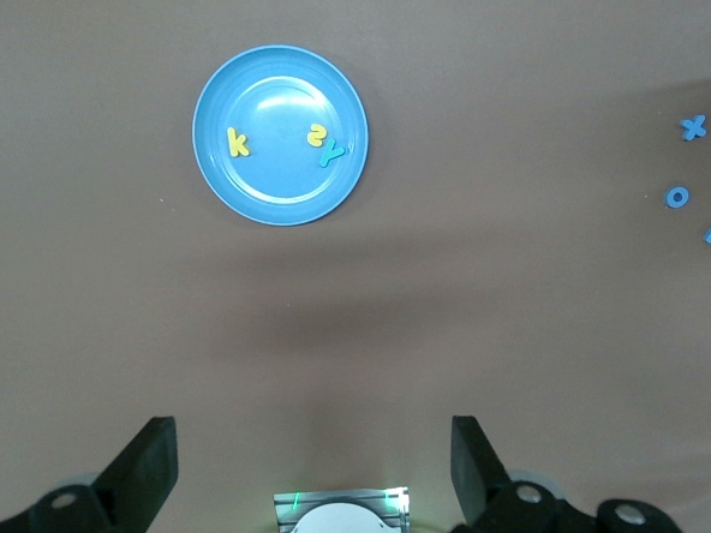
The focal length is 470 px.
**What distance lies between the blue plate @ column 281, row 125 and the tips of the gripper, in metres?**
Around 0.430m.

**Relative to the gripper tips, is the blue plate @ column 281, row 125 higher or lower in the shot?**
Higher.

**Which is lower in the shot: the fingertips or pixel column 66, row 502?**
Pixel column 66, row 502.

